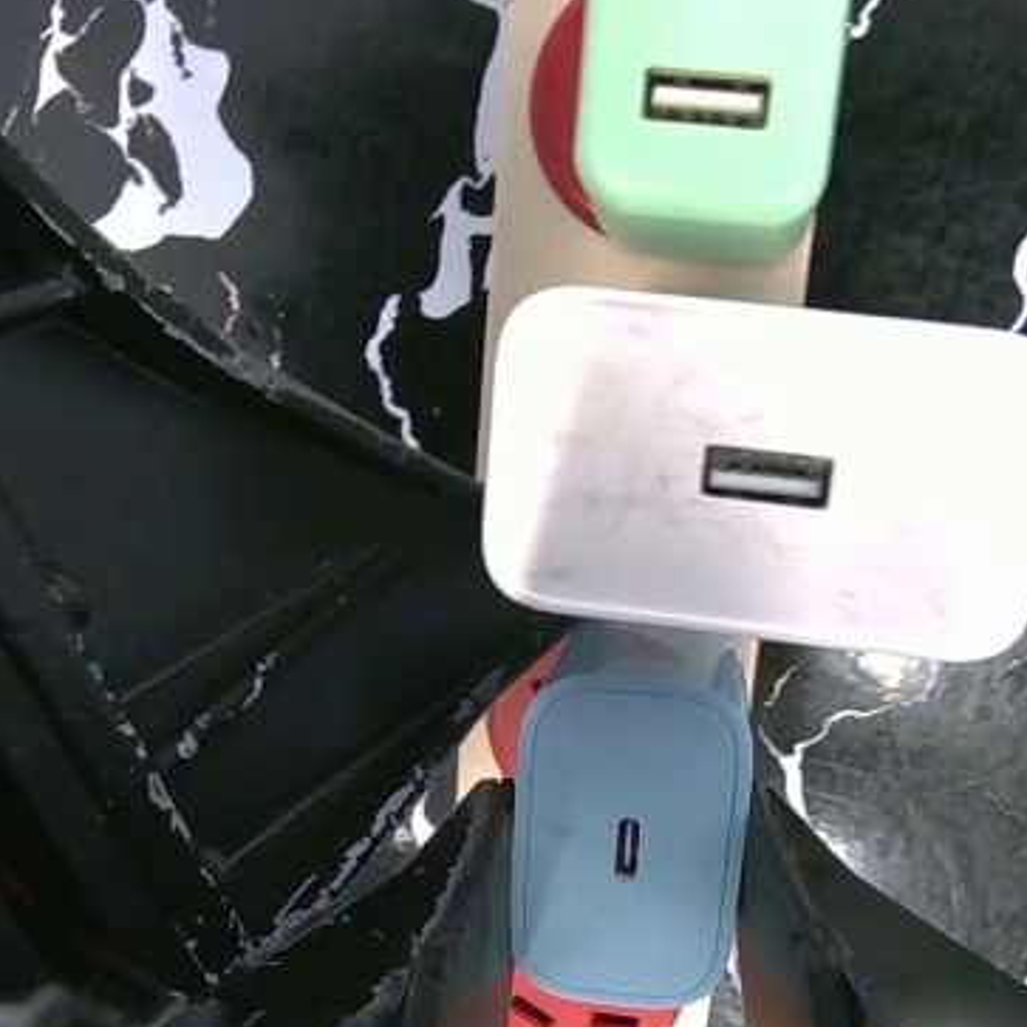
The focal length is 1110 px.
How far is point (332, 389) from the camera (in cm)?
19.5
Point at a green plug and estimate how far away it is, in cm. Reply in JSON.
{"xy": [714, 74], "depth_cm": 10.8}
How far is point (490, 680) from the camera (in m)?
0.140
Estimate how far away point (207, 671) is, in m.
0.107
